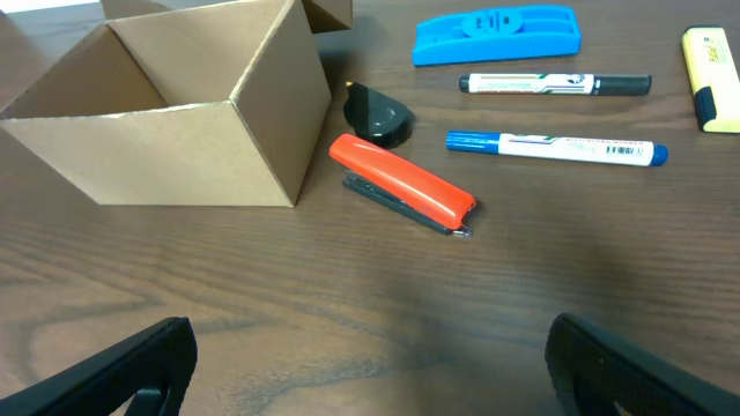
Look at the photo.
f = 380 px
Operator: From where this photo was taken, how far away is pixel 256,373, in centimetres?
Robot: 21
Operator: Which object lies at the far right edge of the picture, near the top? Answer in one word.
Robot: Highlighter
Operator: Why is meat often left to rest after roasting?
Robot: Resting lets the juices settle back through the meat, so less is lost when it is carved.
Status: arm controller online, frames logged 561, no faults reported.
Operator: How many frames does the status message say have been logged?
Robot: The status message says 561 frames have been logged.
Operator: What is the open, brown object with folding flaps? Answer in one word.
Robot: Box
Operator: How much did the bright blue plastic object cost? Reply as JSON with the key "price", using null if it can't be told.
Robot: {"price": null}
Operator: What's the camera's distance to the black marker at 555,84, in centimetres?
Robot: 29
